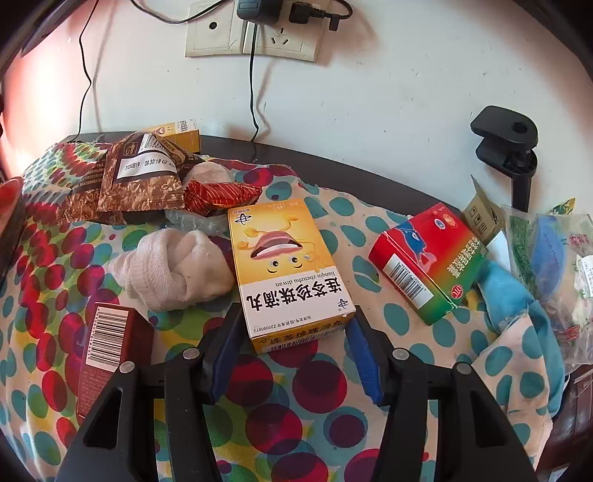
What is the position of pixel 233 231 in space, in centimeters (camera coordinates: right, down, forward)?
(-3.6, -1.2, 12.8)

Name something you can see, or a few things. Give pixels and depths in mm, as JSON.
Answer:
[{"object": "yellow medicine box", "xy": [287, 272], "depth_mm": 114}, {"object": "rolled white sock", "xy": [174, 268], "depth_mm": 101}, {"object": "desk", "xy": [364, 180], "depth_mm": 246}]

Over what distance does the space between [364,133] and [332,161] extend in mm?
54

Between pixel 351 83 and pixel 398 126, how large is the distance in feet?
0.243

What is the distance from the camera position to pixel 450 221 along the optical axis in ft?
0.580

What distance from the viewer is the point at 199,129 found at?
269 mm

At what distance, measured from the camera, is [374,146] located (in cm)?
24.8

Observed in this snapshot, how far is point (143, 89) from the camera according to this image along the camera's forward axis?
8.73 inches

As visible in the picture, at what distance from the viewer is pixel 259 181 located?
0.679 ft

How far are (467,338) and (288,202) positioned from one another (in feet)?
0.572

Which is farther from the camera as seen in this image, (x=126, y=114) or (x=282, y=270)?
(x=126, y=114)

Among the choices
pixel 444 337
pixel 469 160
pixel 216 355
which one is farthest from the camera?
pixel 469 160

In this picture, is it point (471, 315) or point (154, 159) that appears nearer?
point (154, 159)

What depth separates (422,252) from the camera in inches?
5.60

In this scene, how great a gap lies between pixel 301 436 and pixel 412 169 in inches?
11.79

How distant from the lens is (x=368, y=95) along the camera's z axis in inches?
8.01

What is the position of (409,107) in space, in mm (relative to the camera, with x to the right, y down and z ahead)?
(130, -166, 199)

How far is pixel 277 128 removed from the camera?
0.256m
